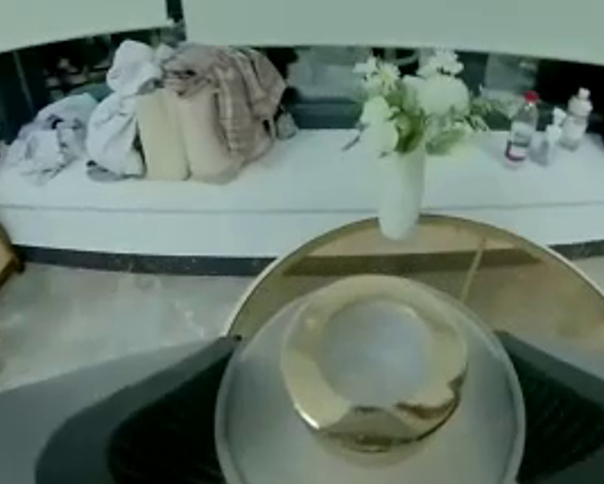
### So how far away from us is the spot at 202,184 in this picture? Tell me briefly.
92.8 cm.

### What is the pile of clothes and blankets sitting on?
The pile is on the white ledge.

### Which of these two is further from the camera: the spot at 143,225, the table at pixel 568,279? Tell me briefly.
The spot at 143,225 sits farther back.

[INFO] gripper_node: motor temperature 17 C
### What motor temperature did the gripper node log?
The gripper node logged a motor temperature of 17 C.

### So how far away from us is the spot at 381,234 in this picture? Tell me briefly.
Close to 62.6 cm.

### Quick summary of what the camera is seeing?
A round gold-toned object is held close to the camera over a round table, with a vase of flowers, a pile of fabric and some bottles on or near a white ledge behind it.

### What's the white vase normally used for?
It's used to hold flowers.

